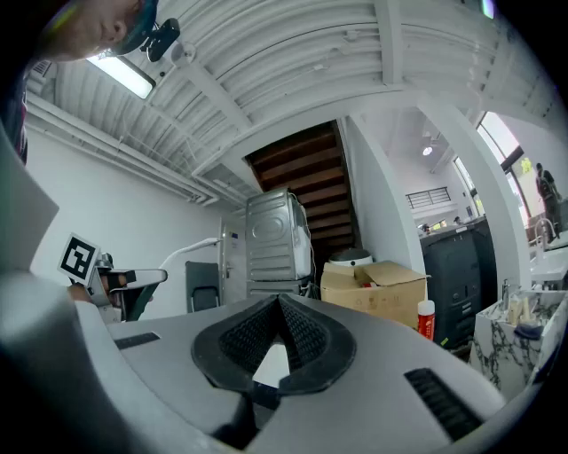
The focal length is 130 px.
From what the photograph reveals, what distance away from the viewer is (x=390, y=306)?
1.583 ft

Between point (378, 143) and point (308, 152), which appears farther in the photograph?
point (308, 152)

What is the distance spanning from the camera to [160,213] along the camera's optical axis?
160.8 centimetres

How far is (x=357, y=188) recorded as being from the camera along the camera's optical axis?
1.857m

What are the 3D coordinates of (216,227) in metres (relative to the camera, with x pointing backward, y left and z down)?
(-2.577, 1.370, 0.024)

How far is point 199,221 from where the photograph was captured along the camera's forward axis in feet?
7.311

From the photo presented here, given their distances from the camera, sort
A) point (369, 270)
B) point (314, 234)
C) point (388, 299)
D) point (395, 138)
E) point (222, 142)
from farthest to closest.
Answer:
point (395, 138), point (314, 234), point (222, 142), point (369, 270), point (388, 299)

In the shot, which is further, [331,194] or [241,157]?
[331,194]

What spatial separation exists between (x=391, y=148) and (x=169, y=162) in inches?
221.88

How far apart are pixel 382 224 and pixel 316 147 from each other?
123.6 centimetres

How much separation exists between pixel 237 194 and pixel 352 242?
2.343m

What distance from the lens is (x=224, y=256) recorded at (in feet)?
8.438

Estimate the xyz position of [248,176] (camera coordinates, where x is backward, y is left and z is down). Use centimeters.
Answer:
(-191.7, 54.2, -76.0)

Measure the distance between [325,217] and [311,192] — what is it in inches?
21.76

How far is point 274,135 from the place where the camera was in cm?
134.3

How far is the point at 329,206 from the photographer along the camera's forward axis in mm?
2127

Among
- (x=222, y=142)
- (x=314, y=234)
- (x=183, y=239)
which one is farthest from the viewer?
(x=314, y=234)

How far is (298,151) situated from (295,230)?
1.117 m

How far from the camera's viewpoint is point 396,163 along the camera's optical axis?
3716mm

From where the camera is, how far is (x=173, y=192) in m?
1.838

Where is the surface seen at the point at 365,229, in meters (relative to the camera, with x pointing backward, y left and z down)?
(-1.901, -1.264, 0.046)

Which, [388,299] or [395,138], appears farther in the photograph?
[395,138]

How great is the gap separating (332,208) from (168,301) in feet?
9.397
